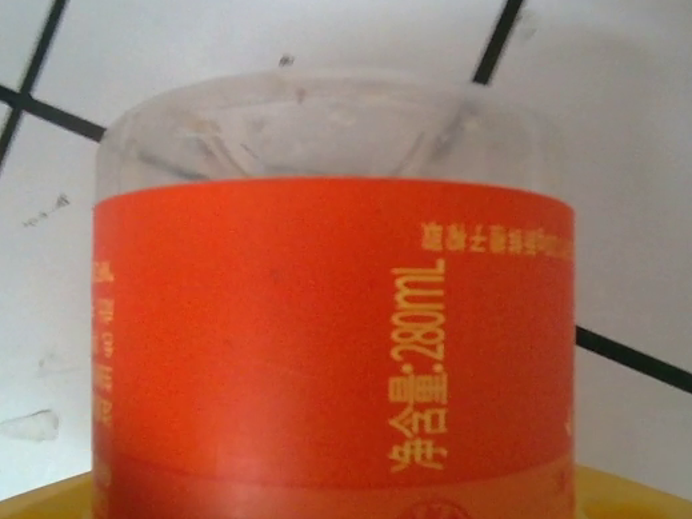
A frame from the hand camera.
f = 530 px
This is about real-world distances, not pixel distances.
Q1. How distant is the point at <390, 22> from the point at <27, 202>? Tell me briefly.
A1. Approximately 3.7 inches.

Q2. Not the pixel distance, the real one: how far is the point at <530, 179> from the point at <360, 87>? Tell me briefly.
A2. Estimated: 1.6 inches.

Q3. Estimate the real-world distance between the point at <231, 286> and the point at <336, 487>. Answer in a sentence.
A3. My estimate is 0.8 inches.

